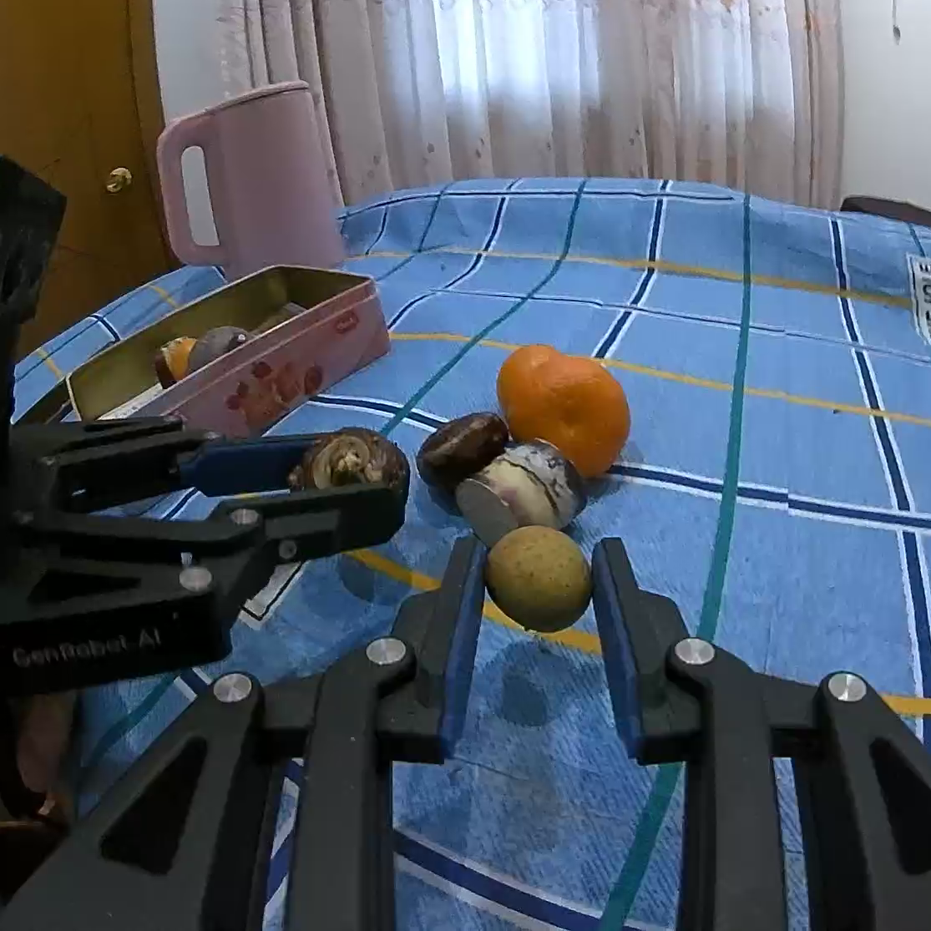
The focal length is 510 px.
**In a horizontally mirrored copy of this shot, the pink jug sits on which side of the small tan fruit at (538, 578), left or right?**
right

**Approaching the small tan fruit at (538, 578) to sweep it over to the pink jug: come at it from the right or left, in camera terms?**
right

**In top-left-origin pixel coordinates, would checking whether the y of the pink jug exceeds the y of the small tan fruit at (538, 578) return true?**
no

